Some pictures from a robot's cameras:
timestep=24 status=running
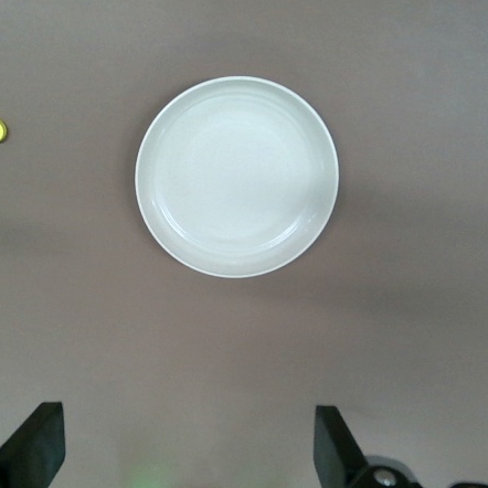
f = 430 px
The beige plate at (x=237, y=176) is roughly 197 millimetres across.
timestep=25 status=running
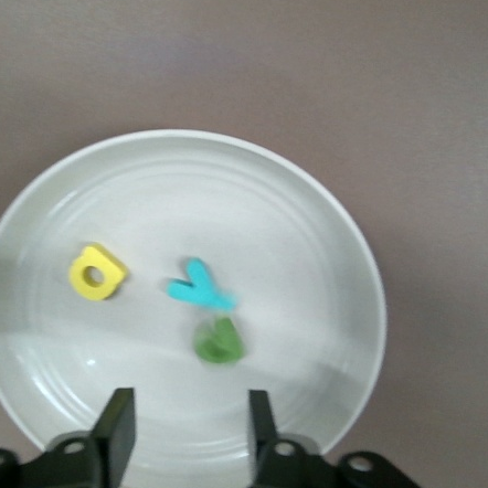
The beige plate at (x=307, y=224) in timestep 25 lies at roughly 203 millimetres from the camera.
